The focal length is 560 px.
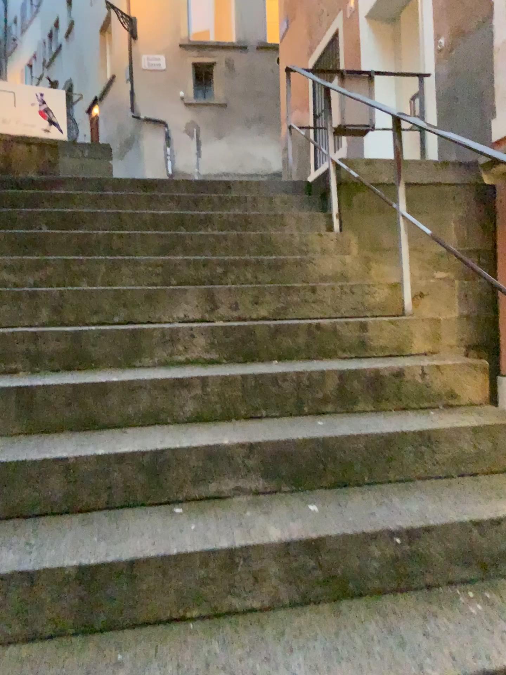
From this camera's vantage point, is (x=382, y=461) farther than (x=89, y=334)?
No

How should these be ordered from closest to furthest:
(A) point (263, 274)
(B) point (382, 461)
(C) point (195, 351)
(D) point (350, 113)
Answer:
(B) point (382, 461) < (C) point (195, 351) < (A) point (263, 274) < (D) point (350, 113)

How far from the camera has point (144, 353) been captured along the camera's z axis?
2180 mm

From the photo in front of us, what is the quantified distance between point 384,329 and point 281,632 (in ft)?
4.93

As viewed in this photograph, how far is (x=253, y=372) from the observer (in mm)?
1995

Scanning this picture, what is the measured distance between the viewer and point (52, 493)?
1.53m

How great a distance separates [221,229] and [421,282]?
1317 mm

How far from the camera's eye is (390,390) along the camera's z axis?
2.06 m

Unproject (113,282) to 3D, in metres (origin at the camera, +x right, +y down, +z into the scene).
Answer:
(-0.66, -0.23, 2.67)

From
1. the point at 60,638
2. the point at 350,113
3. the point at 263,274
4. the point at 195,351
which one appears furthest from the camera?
the point at 350,113

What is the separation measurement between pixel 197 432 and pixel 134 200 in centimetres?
249

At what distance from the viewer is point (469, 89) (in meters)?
4.04

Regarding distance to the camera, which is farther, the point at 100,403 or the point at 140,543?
the point at 100,403

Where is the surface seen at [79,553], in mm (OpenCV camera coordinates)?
(-396, 512, 1279)

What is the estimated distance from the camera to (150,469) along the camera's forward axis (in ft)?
5.19

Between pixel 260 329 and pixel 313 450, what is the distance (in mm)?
803

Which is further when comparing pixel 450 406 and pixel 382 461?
pixel 450 406

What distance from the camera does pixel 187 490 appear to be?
160 cm

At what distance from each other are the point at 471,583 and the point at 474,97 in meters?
3.57

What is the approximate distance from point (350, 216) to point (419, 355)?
5.43ft

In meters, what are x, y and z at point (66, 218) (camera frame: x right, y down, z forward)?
(-1.13, -0.68, 3.41)

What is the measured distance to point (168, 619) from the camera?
4.21 ft

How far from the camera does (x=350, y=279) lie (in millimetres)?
2871
